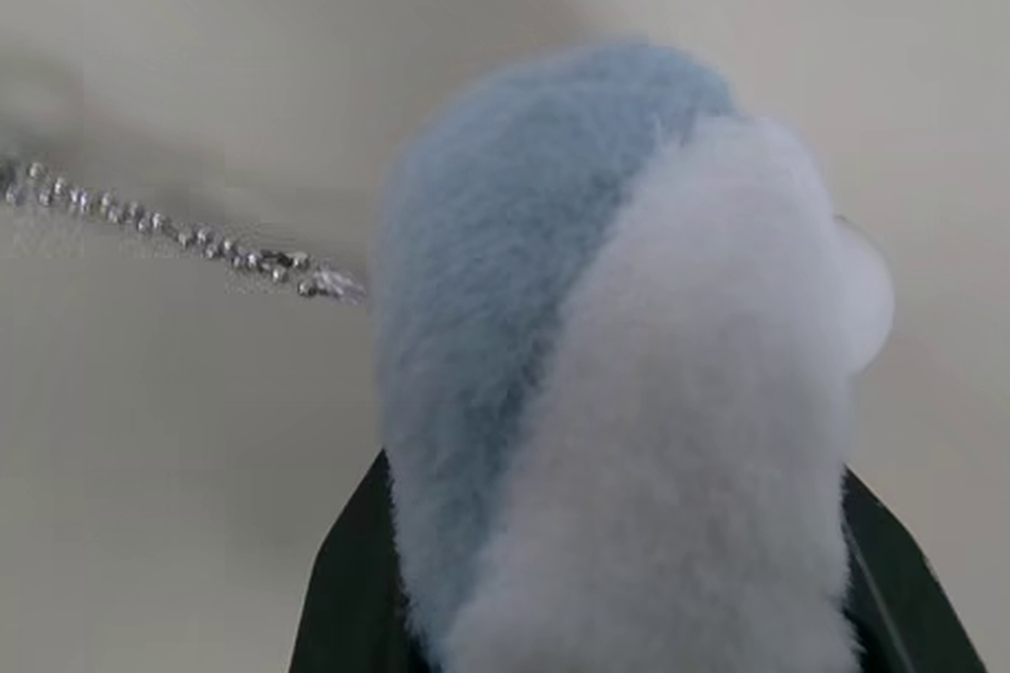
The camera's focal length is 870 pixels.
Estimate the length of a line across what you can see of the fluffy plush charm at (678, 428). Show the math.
True span ≈ 3.6 cm
Edge pixels: (382, 433), (847, 426)
Span in the image = √((847 - 382)² + (433 - 426)²) = 465 px
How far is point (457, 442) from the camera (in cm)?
6.5
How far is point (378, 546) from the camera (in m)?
0.067
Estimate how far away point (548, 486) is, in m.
0.060
